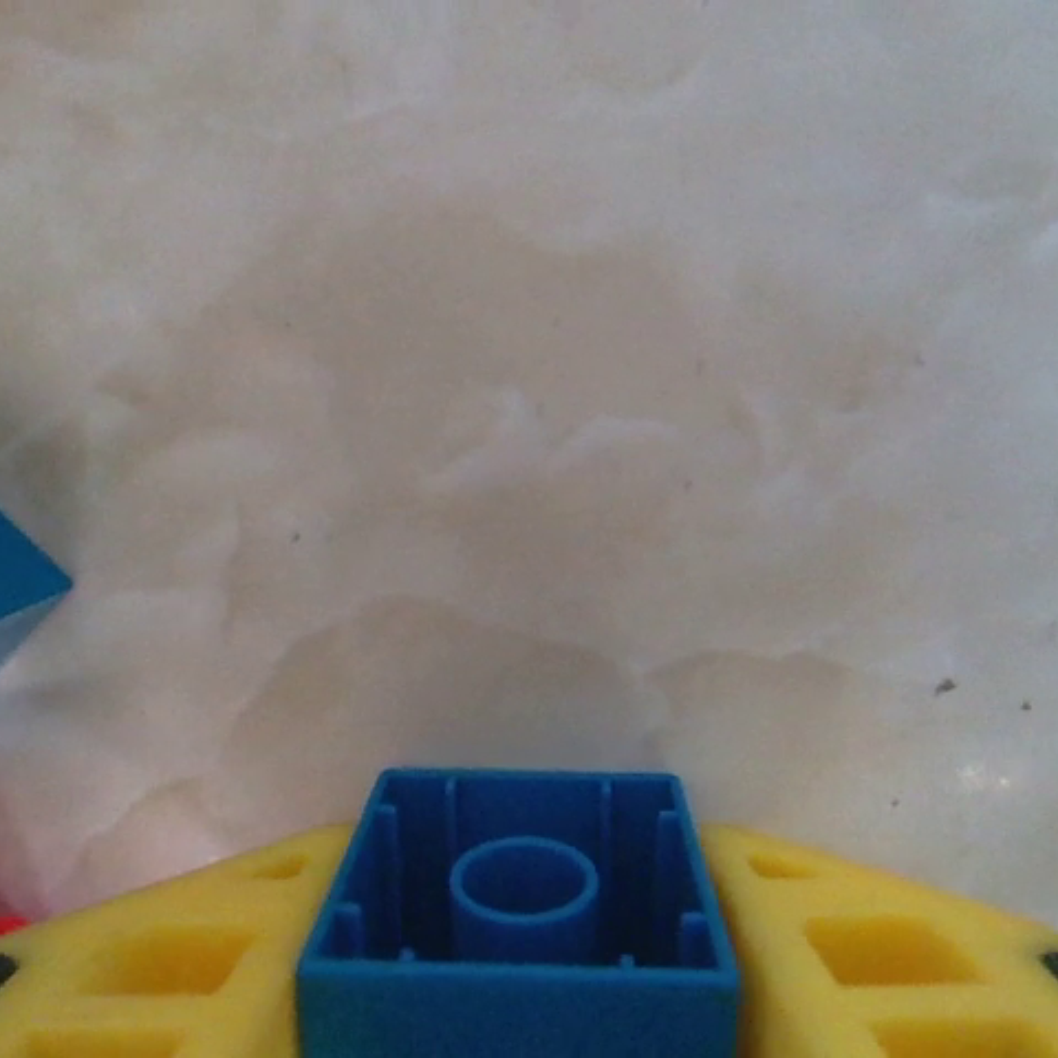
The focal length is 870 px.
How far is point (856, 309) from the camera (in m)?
0.08
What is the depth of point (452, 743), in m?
0.09
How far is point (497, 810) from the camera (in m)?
0.09
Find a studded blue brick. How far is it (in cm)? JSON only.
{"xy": [497, 935], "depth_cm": 7.2}
